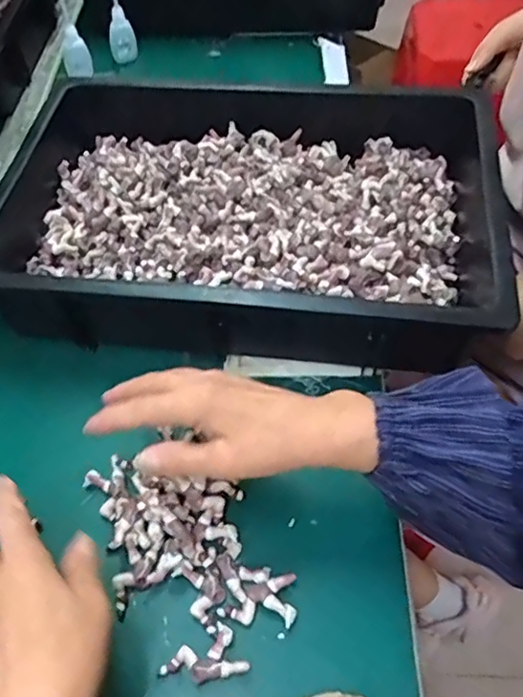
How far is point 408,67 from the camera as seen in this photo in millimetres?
1427

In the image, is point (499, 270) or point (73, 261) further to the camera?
point (73, 261)

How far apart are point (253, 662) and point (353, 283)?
0.31 meters

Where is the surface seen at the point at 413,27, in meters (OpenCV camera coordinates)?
(0.344, -0.729, 1.440)

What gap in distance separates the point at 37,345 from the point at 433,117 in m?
0.44

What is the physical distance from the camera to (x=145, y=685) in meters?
0.37

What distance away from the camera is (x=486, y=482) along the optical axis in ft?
1.11

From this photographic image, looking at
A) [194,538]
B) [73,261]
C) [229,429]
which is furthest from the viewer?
[73,261]

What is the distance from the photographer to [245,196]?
597 millimetres

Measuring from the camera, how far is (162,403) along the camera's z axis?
0.38 m

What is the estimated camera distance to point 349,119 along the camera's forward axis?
63.9cm

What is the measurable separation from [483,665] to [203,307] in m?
0.88

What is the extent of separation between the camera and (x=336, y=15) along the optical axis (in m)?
0.89

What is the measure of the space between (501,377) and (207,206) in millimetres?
360

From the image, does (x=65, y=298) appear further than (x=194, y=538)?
Yes

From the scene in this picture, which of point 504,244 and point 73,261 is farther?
point 73,261

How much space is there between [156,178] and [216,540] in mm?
370

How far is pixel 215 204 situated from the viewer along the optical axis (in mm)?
592

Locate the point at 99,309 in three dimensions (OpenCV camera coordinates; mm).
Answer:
(-131, -31, 475)

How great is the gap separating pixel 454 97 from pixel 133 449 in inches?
17.99

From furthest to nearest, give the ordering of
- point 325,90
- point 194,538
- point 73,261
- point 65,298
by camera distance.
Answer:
point 325,90, point 73,261, point 65,298, point 194,538

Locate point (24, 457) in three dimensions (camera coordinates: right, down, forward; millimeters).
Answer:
(-194, 89, 465)

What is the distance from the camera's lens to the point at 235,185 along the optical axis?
0.59 meters
